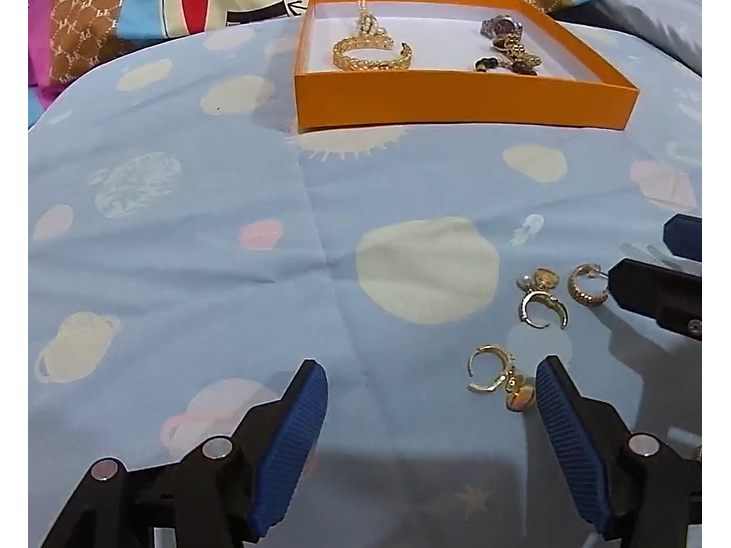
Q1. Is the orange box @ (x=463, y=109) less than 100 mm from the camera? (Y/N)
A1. N.

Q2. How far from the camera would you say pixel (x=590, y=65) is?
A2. Approx. 245 mm.

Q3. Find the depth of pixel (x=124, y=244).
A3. Approx. 169 mm.

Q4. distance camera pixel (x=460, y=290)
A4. Approx. 150 mm.

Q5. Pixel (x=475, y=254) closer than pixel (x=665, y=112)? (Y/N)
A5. Y.

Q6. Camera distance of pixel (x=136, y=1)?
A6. Approx. 343 mm.

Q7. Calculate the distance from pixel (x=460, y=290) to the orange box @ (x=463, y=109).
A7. Approx. 114 mm.

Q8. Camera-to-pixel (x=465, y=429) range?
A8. Approx. 119 mm.

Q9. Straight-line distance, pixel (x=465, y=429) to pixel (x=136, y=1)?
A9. Approx. 508 mm.

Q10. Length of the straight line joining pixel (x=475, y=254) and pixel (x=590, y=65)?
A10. Approx. 205 mm.

